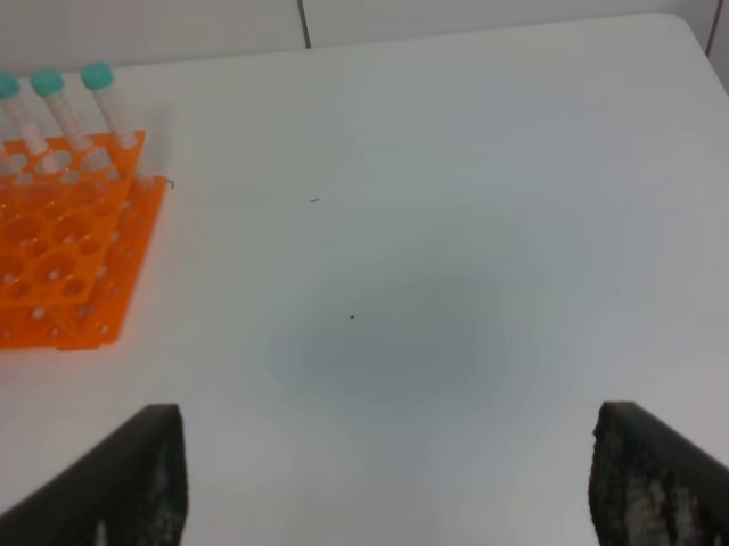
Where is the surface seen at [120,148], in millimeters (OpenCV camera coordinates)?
(-185, -94, 523)

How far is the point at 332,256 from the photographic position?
504 mm

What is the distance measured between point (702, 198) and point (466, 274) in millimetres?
186

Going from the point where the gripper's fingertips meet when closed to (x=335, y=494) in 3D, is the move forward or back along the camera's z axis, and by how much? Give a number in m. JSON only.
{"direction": "forward", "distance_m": 0.264}

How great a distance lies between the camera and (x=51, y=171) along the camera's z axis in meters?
0.528

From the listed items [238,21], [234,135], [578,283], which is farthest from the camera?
[238,21]

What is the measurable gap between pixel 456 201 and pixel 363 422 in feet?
0.653

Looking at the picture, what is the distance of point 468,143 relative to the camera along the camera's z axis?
1.887 feet

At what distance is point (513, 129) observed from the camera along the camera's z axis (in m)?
0.583

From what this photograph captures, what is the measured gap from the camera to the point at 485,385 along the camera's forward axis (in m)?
0.421

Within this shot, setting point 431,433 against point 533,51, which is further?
point 533,51

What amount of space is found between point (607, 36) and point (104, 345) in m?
0.523

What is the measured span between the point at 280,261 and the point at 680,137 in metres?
0.332

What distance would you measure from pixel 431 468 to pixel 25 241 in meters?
0.311

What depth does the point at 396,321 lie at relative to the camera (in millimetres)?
459

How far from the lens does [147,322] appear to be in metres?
0.478

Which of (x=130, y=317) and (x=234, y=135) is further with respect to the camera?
(x=234, y=135)

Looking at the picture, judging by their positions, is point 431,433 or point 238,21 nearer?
point 431,433

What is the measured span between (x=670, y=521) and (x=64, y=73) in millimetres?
751

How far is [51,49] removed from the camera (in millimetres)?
705

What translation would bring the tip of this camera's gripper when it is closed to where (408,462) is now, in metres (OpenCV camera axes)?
(0.021, 0.077, 0.272)

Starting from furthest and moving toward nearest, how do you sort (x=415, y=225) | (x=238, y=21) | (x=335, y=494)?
1. (x=238, y=21)
2. (x=415, y=225)
3. (x=335, y=494)

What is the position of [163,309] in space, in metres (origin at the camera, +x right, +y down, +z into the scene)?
(-0.142, 0.025, 0.484)

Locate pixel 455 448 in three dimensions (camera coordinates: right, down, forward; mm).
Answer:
(50, 99, 395)

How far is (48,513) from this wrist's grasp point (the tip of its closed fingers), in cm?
5.2

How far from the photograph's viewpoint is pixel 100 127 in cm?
63.6

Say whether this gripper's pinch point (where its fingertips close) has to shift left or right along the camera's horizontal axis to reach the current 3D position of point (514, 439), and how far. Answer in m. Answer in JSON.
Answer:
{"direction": "right", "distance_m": 0.081}
